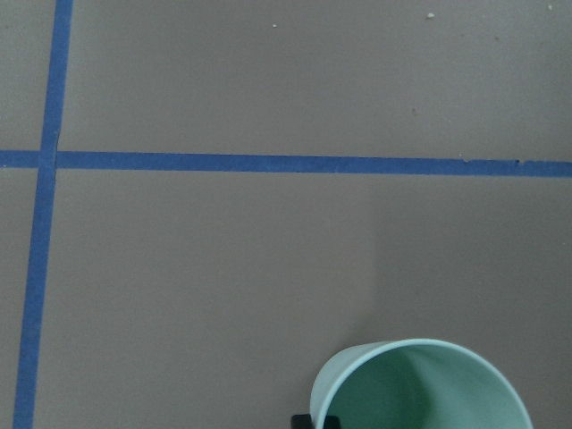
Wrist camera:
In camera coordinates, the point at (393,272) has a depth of 23.1 centimetres.
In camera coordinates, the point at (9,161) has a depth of 22.9 centimetres.
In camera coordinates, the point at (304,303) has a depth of 22.6 centimetres.
